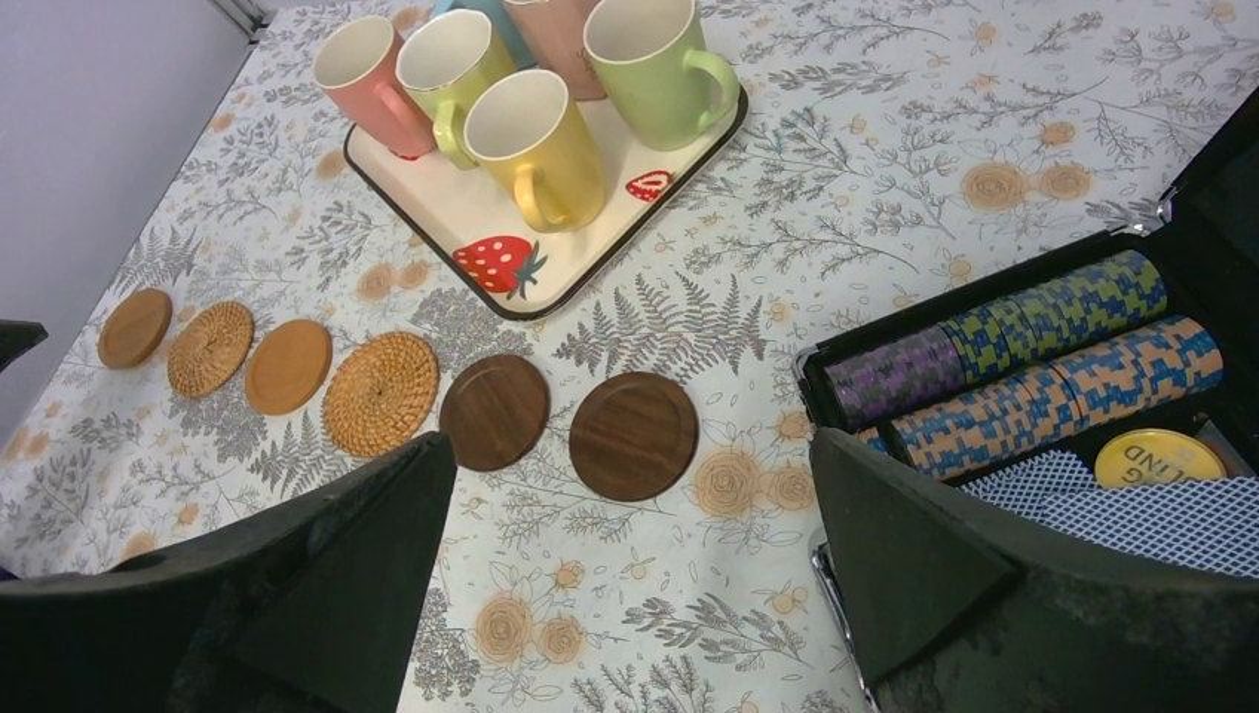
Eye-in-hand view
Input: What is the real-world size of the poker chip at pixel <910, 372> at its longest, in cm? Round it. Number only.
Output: 7
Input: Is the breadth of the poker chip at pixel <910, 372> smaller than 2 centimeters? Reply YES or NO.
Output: NO
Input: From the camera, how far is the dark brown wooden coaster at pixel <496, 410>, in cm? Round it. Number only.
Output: 47
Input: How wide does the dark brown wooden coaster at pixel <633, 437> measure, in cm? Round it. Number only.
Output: 9
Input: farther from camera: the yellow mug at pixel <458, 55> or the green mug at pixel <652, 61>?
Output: yellow mug
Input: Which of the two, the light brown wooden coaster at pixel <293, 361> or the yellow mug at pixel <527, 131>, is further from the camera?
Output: light brown wooden coaster
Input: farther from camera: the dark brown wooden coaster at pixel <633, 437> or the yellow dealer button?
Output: dark brown wooden coaster
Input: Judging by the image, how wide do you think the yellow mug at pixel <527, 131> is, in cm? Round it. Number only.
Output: 8
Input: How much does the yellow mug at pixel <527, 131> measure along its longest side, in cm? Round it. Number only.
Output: 12
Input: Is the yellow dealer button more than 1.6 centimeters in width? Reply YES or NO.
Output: YES
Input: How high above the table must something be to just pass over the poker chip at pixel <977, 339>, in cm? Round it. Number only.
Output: 5
